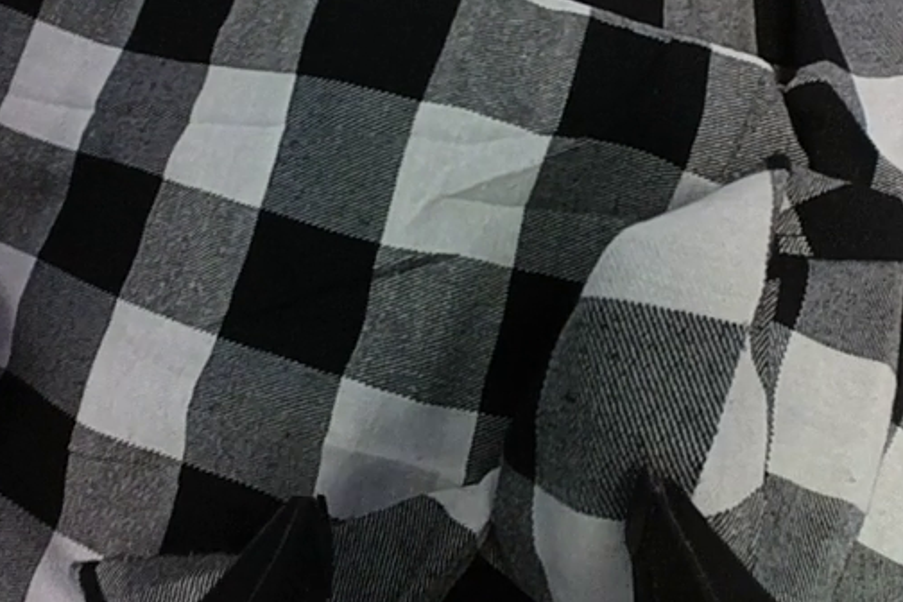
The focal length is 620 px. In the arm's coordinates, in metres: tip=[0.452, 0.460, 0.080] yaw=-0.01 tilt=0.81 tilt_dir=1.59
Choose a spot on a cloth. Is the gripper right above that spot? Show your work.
Cloth: pixel (468, 228)
Spot straight below the gripper: (470, 498)
Error right in the image ≈ 0.000 m
Error up in the image ≈ 0.070 m
Image right, in the arm's axes = (cos(yaw), sin(yaw)) = (cos(-0.01), sin(-0.01)) = (1.000, -0.010)
Image up, in the arm's axes = (-sin(yaw), cos(yaw)) = (0.010, 1.000)
Move = error right × image right + error up × image up = 0.000 × (1.000, -0.010) + 0.070 × (0.010, 1.000) = (0.001, 0.070) m
Goal = tip + move = (0.452, 0.460) + (0.001, 0.070) = (0.453, 0.530) m
Distance to move = √(0.001² + 0.070²) = 0.070 m
Lined up (within 0.02 m)? 0.070 ≥ 0.02, so no
